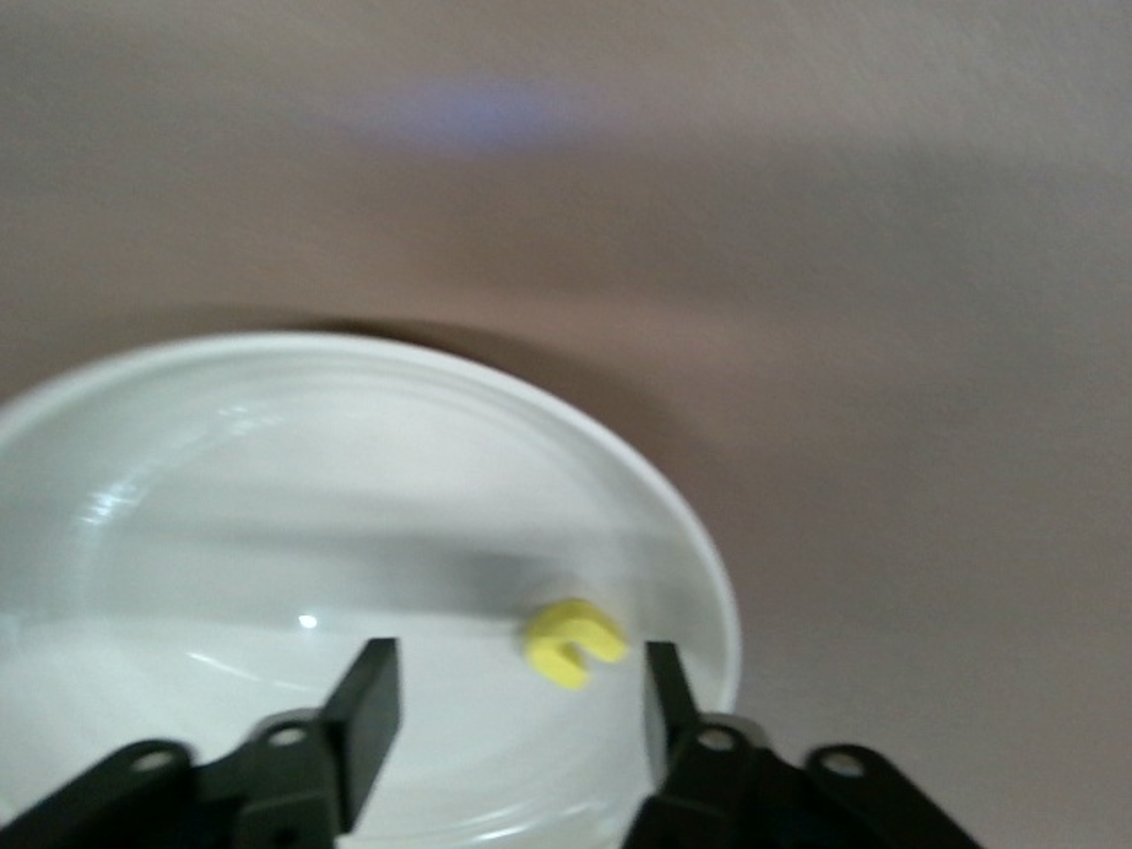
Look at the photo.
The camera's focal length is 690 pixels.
Hey, how wide's the small yellow letter?
A. 1.2 centimeters
B. 12.3 centimeters
C. 2.6 centimeters
D. 5.6 centimeters
=> C. 2.6 centimeters
Need depth of the small yellow letter from the camera.
A. 32.5 centimeters
B. 19.7 centimeters
C. 53.8 centimeters
D. 89.0 centimeters
=> B. 19.7 centimeters
